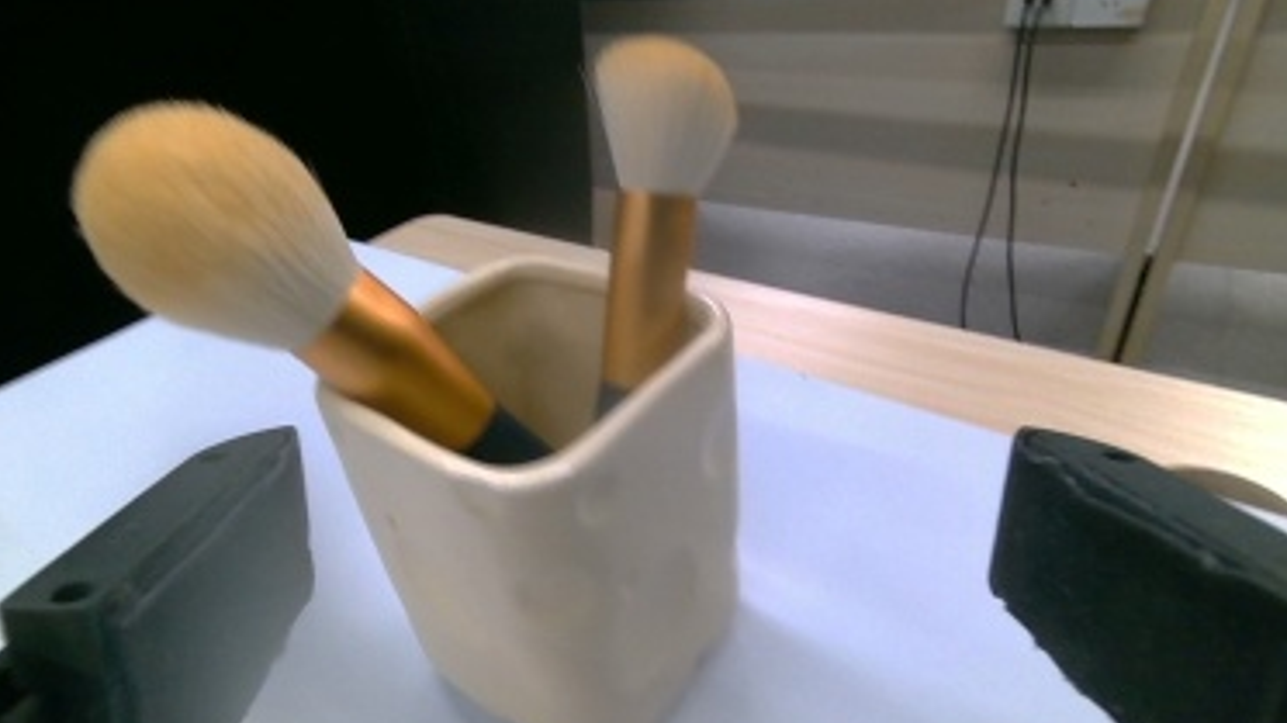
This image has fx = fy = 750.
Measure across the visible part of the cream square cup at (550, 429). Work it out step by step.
True size ≈ 13.4 cm
Edges: (484, 272), (669, 712)
Size in pixels = √((669 − 484)² + (712 − 272)²) = 477 px
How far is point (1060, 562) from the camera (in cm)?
8.0
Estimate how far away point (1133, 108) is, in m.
1.076
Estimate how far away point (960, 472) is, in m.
0.276
